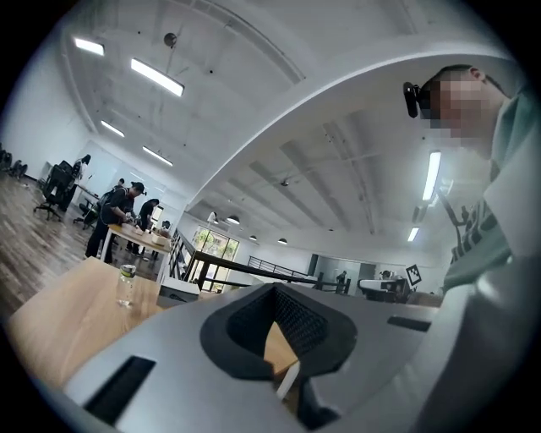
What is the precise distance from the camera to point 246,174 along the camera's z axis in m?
4.379

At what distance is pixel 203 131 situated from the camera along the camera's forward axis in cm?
291.2

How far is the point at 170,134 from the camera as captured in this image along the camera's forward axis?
3.143m

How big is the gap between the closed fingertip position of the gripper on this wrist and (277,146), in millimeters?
1260

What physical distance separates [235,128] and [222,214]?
5712 millimetres

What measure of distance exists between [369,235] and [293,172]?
4666mm

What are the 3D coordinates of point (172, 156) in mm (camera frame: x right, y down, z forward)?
(-4233, -2614, 4339)

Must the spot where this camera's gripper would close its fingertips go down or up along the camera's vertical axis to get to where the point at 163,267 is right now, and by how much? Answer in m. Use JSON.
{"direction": "down", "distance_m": 0.690}

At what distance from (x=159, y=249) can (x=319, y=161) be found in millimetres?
3596

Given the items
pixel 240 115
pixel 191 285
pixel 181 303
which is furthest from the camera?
pixel 240 115

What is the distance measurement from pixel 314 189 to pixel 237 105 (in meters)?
3.208

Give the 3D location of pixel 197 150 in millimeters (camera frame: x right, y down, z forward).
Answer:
(-2577, -2349, 3741)

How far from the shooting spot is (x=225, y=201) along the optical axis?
269.51 inches

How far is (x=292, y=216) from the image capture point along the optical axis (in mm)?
6669

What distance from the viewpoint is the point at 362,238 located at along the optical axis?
519.1cm

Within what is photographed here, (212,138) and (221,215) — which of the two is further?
(221,215)

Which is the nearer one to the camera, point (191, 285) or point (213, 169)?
point (191, 285)

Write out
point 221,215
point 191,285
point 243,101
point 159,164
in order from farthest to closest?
point 221,215
point 159,164
point 243,101
point 191,285

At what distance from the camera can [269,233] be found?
25.163 feet

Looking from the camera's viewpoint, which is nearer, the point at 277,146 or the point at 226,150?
the point at 277,146

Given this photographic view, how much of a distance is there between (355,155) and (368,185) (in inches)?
43.35

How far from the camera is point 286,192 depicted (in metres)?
4.702

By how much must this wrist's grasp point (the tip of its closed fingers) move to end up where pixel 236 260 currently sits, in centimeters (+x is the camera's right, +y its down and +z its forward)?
(-194.5, 224.0, 649.1)

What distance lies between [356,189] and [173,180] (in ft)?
21.290

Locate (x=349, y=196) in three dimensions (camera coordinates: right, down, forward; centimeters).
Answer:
(243.9, -67.1, 362.7)

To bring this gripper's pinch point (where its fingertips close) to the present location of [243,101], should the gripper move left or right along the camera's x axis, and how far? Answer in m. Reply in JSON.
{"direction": "left", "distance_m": 0.553}

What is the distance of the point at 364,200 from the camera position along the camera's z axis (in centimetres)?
298.0
